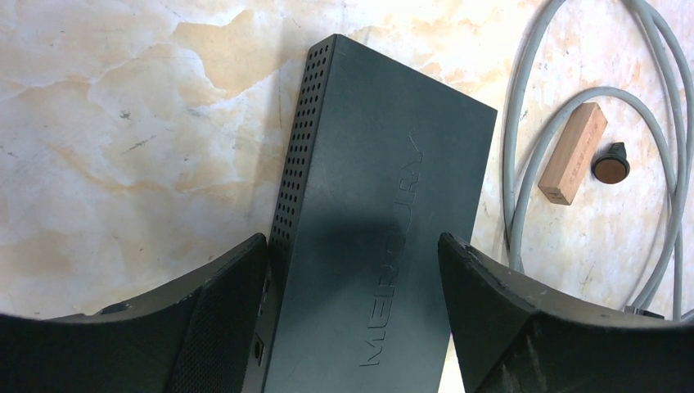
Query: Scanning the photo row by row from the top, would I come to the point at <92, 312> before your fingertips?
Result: No.
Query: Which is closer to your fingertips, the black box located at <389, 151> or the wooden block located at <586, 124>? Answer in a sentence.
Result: The black box is nearest.
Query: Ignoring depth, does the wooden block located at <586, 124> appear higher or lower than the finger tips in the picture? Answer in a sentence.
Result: In the picture, the wooden block located at <586, 124> appears higher than the finger tips.
